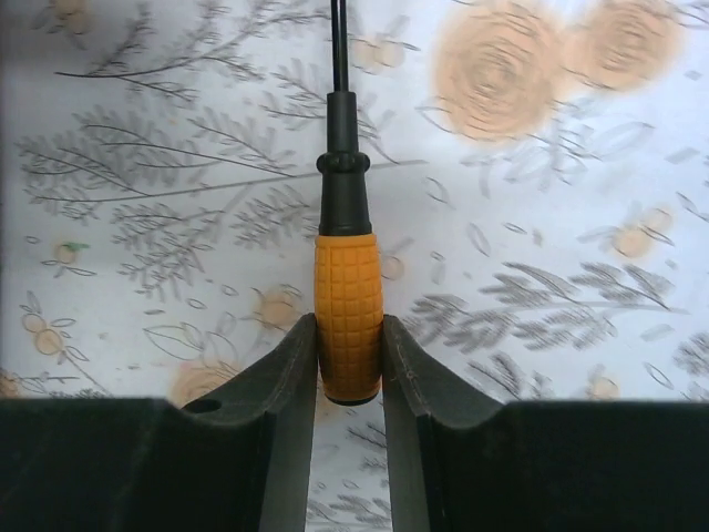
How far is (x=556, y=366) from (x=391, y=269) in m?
0.077

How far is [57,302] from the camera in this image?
18.2cm

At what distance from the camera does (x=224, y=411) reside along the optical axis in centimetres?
7.0

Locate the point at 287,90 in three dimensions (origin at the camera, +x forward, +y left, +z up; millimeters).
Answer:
(155, 24, 64)

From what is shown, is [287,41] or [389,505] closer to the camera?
[287,41]

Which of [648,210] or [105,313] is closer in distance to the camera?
[648,210]

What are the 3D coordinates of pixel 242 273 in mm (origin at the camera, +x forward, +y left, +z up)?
(173, 45, -1)

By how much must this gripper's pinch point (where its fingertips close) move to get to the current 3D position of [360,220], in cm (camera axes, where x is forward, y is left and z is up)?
(-1.8, -0.3, 3.5)

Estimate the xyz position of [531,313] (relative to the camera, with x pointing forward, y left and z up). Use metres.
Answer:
(0.168, -0.068, -0.017)

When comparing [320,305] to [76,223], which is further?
[76,223]

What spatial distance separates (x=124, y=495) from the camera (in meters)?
0.030

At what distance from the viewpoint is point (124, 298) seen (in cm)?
17.9

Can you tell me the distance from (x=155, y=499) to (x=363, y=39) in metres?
0.152

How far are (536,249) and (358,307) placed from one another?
0.076m

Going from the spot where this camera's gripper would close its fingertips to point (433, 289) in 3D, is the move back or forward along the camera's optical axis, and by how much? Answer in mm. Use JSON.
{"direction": "forward", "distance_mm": 19}

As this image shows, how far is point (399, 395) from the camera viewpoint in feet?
0.297

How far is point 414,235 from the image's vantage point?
0.164 m

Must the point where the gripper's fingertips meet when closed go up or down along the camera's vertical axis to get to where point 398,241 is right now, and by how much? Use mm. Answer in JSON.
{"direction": "up", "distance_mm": 31}

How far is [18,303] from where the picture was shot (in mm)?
183

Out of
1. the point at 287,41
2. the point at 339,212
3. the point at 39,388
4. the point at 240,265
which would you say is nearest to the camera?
the point at 339,212

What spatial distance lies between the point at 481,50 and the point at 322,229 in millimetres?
83

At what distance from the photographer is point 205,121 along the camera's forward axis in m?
0.159

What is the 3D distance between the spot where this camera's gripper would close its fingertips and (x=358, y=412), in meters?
0.054

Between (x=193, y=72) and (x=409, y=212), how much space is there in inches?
3.67

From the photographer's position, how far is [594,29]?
0.143m

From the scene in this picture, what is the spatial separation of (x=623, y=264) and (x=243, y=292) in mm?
146

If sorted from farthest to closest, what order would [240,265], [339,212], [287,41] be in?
1. [240,265]
2. [287,41]
3. [339,212]
